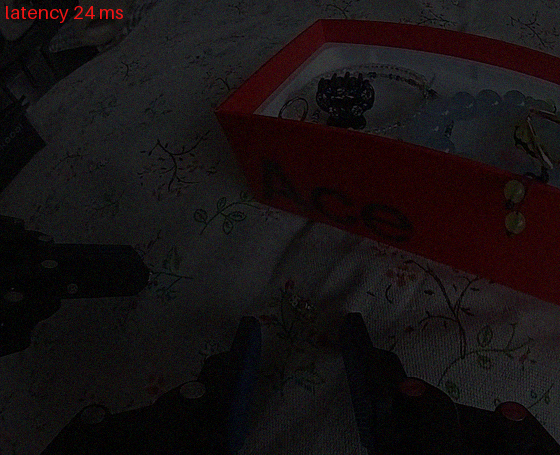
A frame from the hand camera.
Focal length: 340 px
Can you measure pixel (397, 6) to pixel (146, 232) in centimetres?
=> 32.6 centimeters.
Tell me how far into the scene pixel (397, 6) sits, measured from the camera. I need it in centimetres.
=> 28.9 centimeters.
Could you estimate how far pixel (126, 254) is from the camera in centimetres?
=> 14.1 centimeters.
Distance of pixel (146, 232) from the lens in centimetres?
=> 17.5 centimeters.
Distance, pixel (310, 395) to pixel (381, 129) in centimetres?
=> 10.0 centimeters.
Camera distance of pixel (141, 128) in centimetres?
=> 23.3 centimeters.
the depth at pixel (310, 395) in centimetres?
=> 10.4 centimeters.
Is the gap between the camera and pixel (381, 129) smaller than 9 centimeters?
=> No.
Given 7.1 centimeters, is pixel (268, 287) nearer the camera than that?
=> No.
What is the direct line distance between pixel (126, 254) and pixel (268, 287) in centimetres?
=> 6.5 centimeters.
